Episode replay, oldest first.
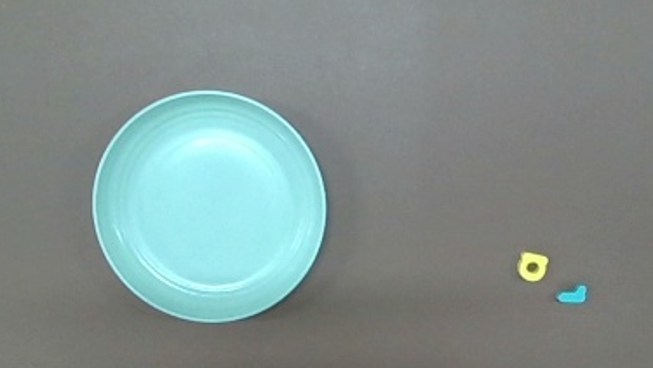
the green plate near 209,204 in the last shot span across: 7.8 inches
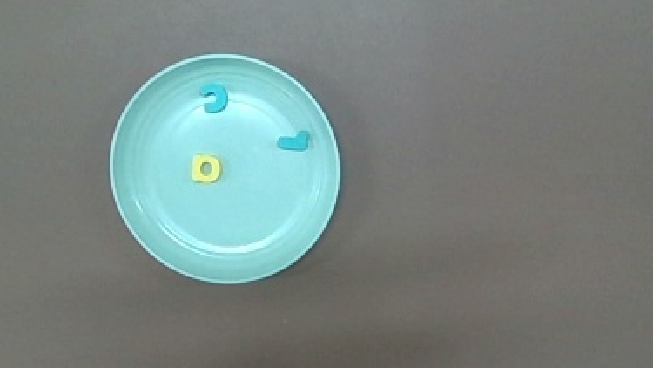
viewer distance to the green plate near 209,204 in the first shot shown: 23.3 inches
